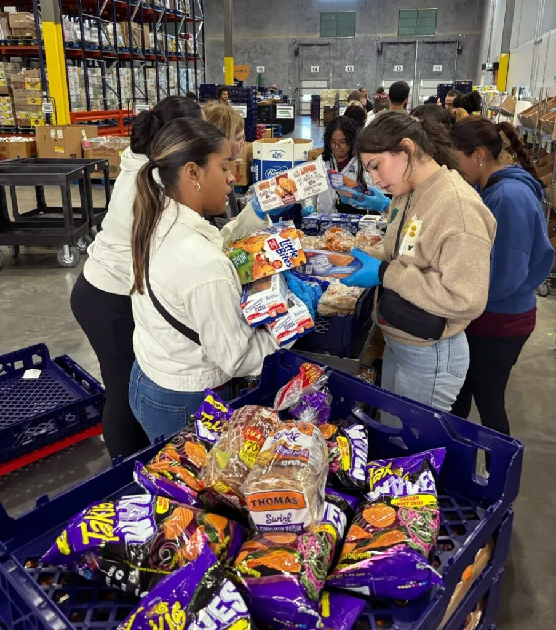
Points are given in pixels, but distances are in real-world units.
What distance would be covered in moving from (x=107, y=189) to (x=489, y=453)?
615 centimetres

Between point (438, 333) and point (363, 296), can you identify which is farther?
point (363, 296)

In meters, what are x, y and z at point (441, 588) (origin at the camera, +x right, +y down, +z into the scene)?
(0.24, 0.40, 0.83)

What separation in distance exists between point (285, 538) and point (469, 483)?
41 centimetres

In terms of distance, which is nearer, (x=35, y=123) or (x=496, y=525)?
(x=496, y=525)

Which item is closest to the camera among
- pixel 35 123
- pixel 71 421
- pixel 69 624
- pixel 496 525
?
pixel 69 624

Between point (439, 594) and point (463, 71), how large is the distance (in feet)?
82.7

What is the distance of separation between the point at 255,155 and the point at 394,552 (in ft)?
12.4

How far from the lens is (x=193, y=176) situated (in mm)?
1419

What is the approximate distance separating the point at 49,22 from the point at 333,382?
360 inches

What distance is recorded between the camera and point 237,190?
31.1 feet

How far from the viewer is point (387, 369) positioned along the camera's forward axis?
6.17ft

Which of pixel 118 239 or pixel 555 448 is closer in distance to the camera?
pixel 118 239

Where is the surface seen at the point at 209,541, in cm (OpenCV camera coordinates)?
(-11, 35, 88)

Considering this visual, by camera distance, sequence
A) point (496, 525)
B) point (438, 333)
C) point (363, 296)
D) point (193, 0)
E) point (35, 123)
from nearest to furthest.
point (496, 525)
point (438, 333)
point (363, 296)
point (35, 123)
point (193, 0)

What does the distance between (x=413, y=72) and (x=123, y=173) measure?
23.8 meters

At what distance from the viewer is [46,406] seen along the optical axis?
117 inches

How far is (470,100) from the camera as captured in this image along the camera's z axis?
658cm

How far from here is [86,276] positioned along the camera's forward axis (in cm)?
214

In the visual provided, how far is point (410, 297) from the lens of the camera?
5.05 ft

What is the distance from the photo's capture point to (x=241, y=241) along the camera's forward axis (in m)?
1.49

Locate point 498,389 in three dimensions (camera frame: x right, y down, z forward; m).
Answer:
(0.85, 0.29, 2.18)

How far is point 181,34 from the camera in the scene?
15.1 m
